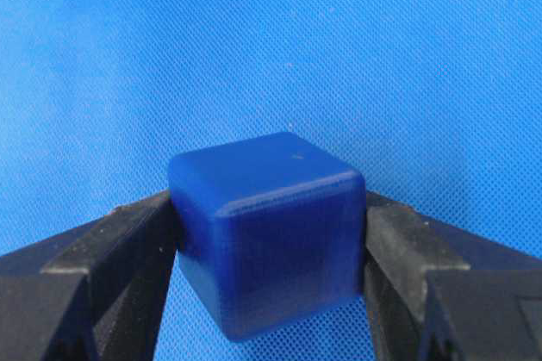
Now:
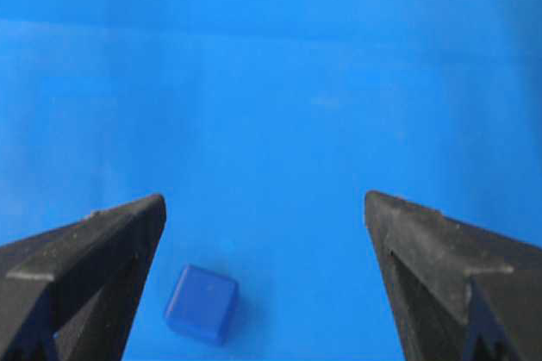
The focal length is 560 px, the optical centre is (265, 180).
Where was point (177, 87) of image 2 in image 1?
out of view
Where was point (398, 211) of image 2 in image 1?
on the gripper
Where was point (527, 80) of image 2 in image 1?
out of view
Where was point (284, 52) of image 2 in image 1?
out of view
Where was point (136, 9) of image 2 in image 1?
out of view
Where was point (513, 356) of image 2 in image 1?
on the gripper
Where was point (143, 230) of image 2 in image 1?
on the gripper
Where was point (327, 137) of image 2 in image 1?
out of view
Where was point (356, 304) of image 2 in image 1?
out of view
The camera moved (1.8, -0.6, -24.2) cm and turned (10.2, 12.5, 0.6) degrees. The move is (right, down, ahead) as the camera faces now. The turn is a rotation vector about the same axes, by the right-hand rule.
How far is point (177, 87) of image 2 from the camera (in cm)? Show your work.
Match in image 1: out of view, so can't triangulate
Estimated depth ≈ 48.4 cm
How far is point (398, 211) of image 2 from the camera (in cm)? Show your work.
Match in image 1: it moves with the camera, so can't triangulate
Estimated depth ≈ 12.8 cm
